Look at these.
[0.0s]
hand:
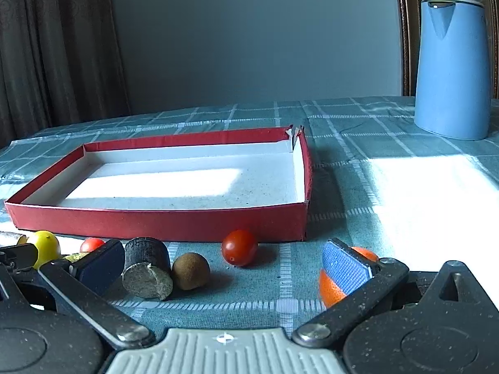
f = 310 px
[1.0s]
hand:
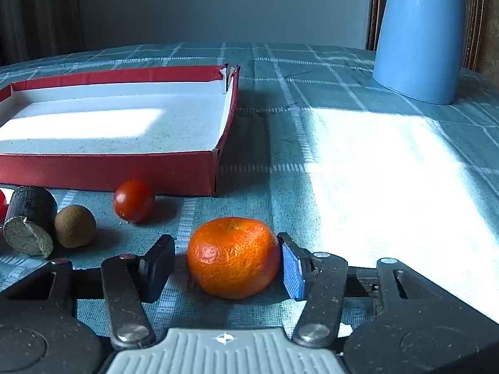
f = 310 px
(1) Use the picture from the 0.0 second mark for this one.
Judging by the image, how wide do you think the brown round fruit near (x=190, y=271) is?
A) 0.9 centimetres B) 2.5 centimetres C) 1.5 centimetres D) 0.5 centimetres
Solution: B) 2.5 centimetres
